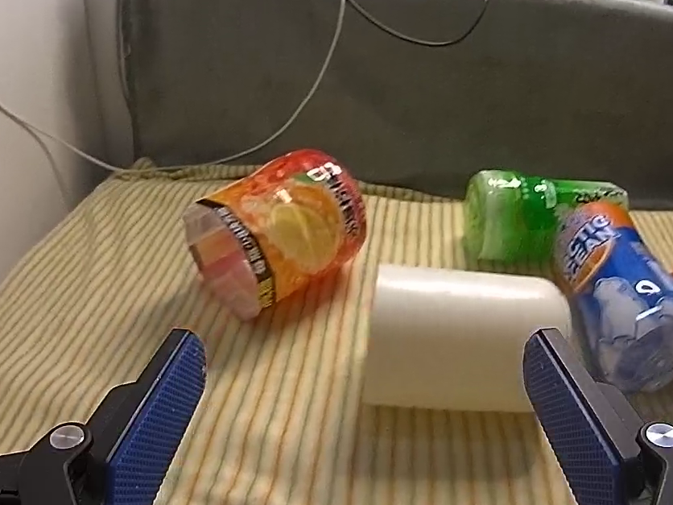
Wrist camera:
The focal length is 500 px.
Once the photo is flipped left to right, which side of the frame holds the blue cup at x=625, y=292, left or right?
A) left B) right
A
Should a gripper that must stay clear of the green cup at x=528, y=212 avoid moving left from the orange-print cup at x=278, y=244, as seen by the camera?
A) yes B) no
B
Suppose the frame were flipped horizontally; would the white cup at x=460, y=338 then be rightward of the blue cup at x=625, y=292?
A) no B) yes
B
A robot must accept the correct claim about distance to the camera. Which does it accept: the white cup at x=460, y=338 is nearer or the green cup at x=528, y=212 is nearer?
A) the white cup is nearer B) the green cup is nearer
A
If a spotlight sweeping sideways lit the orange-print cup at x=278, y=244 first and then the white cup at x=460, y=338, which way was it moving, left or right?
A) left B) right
B
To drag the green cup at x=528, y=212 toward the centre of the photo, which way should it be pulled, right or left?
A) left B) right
A
